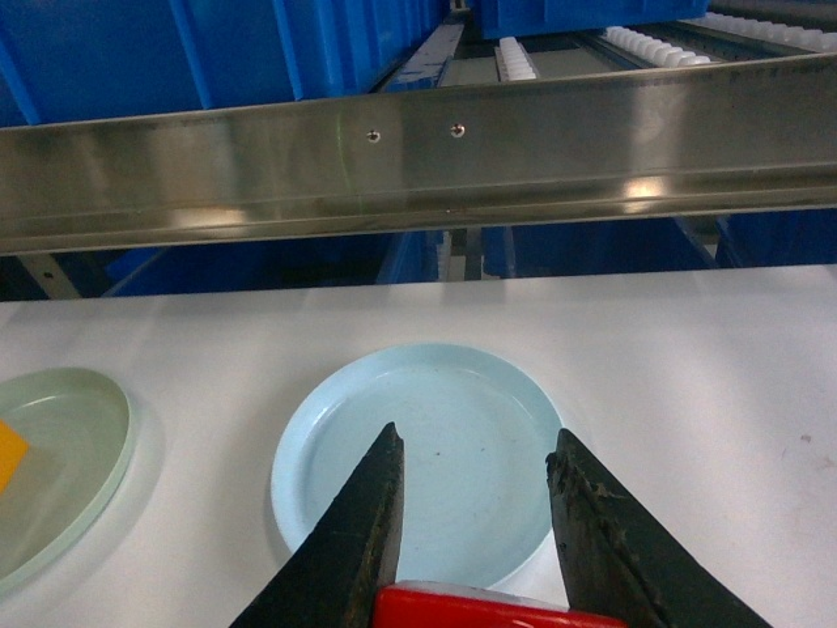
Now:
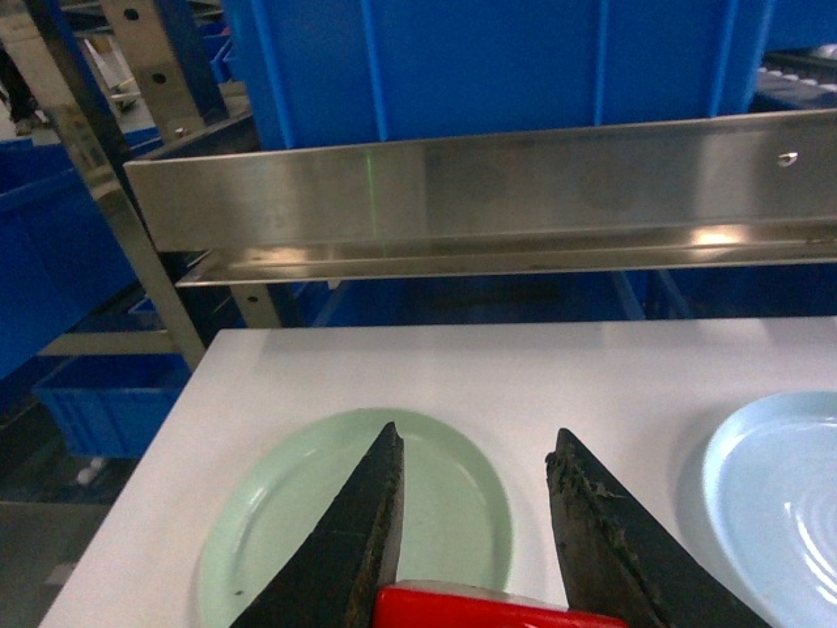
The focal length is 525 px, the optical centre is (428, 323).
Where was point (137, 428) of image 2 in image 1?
hidden
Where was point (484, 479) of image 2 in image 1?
[130, 425]
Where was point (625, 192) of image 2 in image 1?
[248, 168]
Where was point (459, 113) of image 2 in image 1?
[90, 97]
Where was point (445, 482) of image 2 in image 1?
[102, 428]
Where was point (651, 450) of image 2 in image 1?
[287, 398]
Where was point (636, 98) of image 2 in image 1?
[230, 83]
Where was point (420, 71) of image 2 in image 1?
[41, 57]
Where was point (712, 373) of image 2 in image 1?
[376, 331]
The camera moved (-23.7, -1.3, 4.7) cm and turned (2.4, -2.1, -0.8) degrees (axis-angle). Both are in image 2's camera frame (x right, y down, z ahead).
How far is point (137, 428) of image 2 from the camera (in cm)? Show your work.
Match in image 1: hidden, so can't triangulate
Estimated depth ≈ 98.4 cm
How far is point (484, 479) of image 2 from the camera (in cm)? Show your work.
Match in image 1: (130, 425)
Lens distortion: small
Corrected for the turn = (130, 425) rotated by (-2.4, 2.1, 0.8) degrees = (151, 442)
Disparity in x = 151 - 484 = -333 px
Pixels from centre = 151 - 428 = -277 px
Depth = (focal length × move right - pixels from centre × move ahead) / disparity = (525 × (-23.7) - (-277) × 4.7) / (-333) = (-12442.5 - (-1301.9)) / (-333) = -11140.6 / (-333) = 33.5 cm
